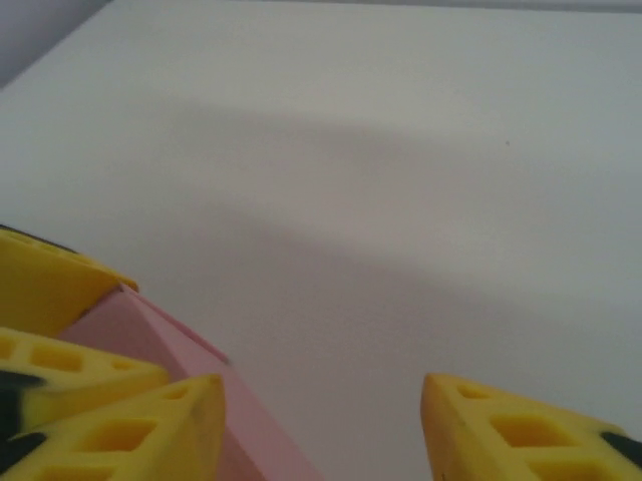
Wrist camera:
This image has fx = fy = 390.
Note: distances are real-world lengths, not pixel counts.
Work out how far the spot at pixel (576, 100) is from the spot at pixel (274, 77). 10.2 inches.
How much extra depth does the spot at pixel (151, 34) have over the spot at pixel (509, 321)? 11.4 inches.
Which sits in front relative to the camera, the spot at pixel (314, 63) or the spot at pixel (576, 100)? The spot at pixel (576, 100).
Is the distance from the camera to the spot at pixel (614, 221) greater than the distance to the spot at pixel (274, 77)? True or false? False.
